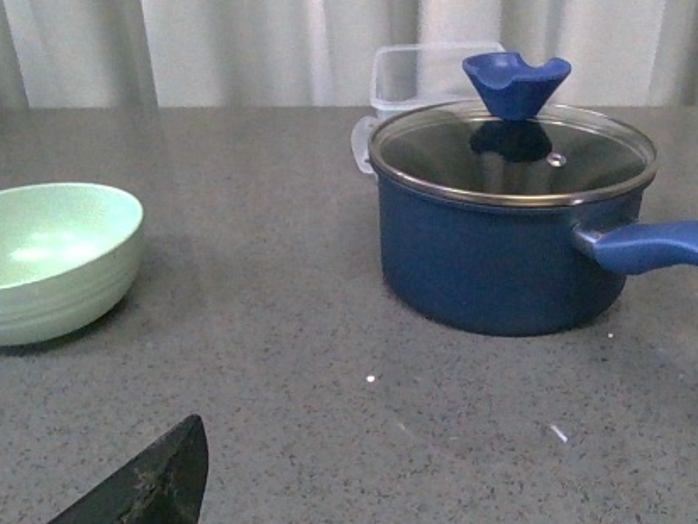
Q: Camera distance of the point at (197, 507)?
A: 9.8 cm
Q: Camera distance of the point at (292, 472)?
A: 29.9 cm
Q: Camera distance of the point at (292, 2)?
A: 74.9 cm
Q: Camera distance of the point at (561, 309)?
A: 36.4 cm
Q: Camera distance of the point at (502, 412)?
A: 32.2 cm
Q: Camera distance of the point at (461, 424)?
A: 31.7 cm
